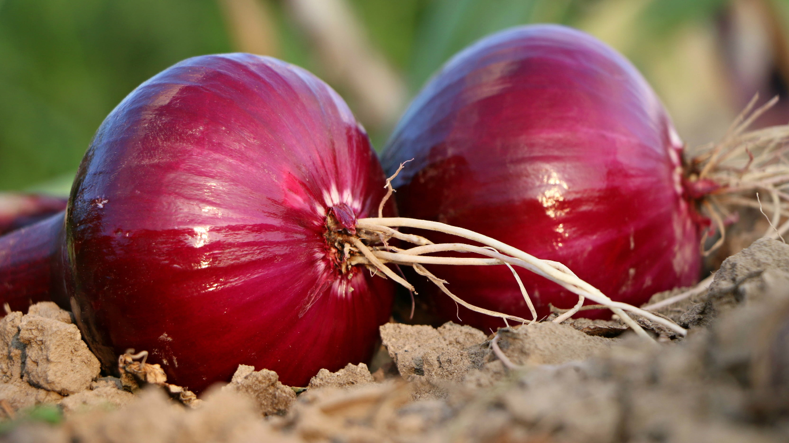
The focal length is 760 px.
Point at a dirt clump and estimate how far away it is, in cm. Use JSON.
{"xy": [431, 349], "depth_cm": 16.5}
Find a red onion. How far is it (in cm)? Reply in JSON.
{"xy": [547, 172], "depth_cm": 17.2}
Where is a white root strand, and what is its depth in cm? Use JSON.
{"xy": [527, 264], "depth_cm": 15.2}
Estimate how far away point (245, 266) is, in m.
0.147
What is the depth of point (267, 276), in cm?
15.0
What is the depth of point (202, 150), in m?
0.148
